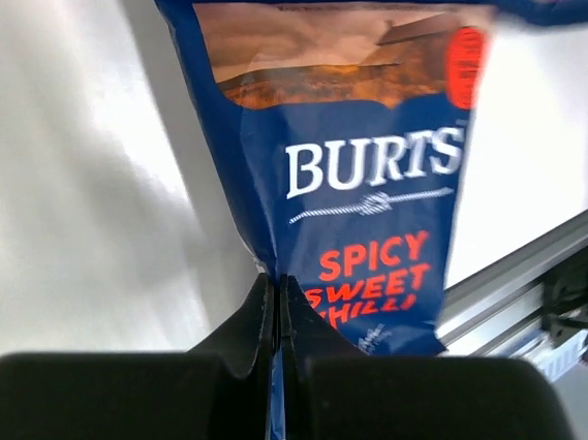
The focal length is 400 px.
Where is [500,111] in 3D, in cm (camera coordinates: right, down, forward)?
(11.9, -6.2, 23.4)

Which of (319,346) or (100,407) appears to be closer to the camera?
(100,407)

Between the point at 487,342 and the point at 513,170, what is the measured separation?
0.123m

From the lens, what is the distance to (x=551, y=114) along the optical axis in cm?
25.9

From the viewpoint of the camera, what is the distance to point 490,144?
237 mm

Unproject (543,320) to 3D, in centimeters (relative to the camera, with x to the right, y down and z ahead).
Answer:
(19.5, 7.9, 31.4)

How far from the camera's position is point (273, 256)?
13.7cm

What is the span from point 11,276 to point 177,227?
58 millimetres

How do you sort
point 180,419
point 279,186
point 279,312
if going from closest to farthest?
1. point 180,419
2. point 279,312
3. point 279,186

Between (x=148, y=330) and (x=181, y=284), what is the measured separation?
0.074 feet

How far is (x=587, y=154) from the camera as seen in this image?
0.957ft

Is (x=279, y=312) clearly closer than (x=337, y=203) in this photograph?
Yes

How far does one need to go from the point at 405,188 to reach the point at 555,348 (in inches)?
10.79

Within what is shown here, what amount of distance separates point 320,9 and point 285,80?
0.025 m

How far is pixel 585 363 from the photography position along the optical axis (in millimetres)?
371

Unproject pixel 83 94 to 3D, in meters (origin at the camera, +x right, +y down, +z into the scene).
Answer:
(-0.069, -0.041, 0.131)

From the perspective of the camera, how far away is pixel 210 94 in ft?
0.384

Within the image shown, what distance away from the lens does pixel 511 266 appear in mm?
278

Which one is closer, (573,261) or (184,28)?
(184,28)

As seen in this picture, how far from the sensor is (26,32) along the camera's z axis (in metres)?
0.121

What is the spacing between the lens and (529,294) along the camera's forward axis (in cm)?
29.9

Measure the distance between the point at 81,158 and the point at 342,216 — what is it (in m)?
0.093

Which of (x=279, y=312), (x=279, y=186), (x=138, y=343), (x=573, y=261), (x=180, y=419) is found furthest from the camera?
(x=573, y=261)
